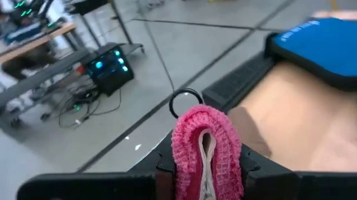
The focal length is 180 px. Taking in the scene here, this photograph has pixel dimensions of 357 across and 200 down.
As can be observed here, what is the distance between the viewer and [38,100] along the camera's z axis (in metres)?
2.378

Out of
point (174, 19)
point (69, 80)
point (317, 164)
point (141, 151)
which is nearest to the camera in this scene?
point (317, 164)

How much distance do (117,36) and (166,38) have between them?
1046 millimetres

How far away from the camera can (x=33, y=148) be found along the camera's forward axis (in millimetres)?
2003

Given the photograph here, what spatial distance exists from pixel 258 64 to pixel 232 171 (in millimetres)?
451

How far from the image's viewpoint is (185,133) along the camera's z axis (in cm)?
7.7

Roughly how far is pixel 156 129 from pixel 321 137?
1.468m

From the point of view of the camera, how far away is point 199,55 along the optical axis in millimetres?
2458

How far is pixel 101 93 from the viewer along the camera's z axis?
2471 mm

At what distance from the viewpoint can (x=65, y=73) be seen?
104.28 inches

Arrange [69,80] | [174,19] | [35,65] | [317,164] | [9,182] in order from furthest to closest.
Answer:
[174,19] > [69,80] > [35,65] > [9,182] > [317,164]

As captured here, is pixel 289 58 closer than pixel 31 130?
Yes

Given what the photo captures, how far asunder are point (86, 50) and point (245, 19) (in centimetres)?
239.6

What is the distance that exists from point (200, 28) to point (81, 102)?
223.6 centimetres

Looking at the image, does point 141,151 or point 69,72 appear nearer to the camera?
point 141,151

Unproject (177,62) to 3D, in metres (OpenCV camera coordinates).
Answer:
(-0.016, -0.520, 2.495)

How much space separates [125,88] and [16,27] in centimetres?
134.0

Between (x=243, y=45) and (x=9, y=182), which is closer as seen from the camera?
(x=9, y=182)

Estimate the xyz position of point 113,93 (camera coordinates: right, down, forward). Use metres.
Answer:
(-0.850, -0.079, 2.377)

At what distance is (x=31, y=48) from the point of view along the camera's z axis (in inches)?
74.81

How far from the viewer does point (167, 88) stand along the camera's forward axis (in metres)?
2.116

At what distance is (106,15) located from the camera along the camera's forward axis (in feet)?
11.389

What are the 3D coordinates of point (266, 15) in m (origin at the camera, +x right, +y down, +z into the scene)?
(1.350, -1.290, 2.751)
